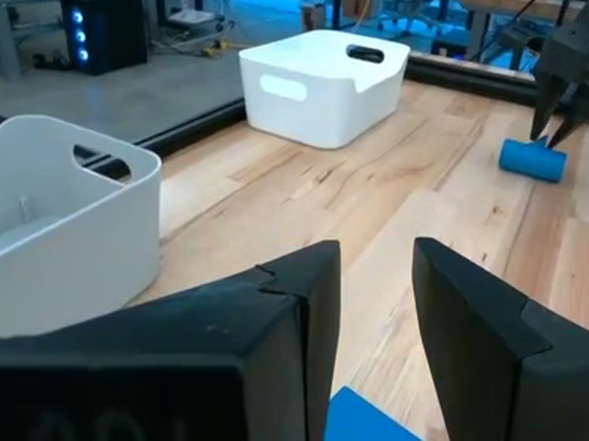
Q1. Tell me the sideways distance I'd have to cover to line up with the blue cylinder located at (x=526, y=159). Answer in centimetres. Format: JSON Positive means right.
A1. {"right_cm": 18.6}

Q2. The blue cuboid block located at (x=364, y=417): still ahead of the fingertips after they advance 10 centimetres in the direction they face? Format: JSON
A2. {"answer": false}

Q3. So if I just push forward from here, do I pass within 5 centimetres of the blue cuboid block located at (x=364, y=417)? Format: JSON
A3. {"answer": false}

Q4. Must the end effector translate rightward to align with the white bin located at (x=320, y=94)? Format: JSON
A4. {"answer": false}

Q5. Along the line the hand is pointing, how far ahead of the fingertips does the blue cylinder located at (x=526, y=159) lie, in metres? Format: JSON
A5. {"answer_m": 0.369}

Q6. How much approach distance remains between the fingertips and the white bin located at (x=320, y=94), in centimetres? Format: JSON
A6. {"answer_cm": 38.7}

